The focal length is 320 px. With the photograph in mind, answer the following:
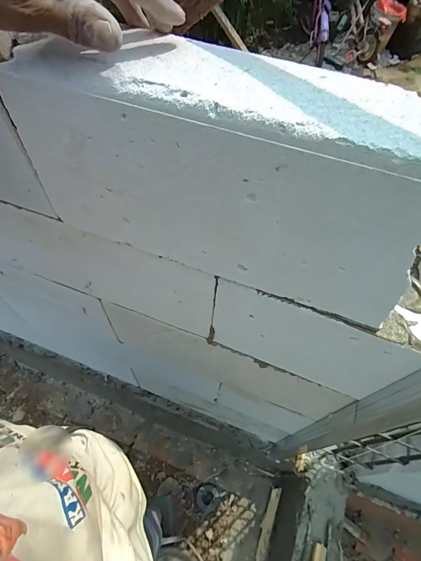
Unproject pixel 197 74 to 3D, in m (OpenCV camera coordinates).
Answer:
(-0.009, -0.159, 0.242)

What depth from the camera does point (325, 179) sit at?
9.08 inches

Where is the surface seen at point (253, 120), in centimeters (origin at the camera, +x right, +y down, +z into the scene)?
(3.0, -11.0, 21.5)

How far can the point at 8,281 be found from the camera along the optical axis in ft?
2.309

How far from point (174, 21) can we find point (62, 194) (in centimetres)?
21.1

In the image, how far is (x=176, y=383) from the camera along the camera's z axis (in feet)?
2.836

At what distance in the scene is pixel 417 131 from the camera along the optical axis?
213mm

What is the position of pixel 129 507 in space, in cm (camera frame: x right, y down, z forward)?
(-11.2, 31.3, 44.7)

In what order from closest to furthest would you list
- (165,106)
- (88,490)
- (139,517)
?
(165,106)
(88,490)
(139,517)

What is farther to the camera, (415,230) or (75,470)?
(75,470)

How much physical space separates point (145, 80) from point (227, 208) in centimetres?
11.8

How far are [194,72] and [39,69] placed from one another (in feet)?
0.395

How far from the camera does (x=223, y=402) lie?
858 mm

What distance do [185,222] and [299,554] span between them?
3.444ft

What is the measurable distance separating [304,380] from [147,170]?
0.421m

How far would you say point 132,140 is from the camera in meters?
0.264

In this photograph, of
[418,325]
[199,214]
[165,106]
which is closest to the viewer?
[165,106]

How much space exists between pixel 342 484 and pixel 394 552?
1.475ft

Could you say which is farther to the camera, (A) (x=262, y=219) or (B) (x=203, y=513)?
(B) (x=203, y=513)

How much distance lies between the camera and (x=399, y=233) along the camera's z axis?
0.243 metres

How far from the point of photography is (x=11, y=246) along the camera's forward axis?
545 millimetres

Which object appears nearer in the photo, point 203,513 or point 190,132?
point 190,132

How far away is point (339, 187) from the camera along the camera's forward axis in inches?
9.10
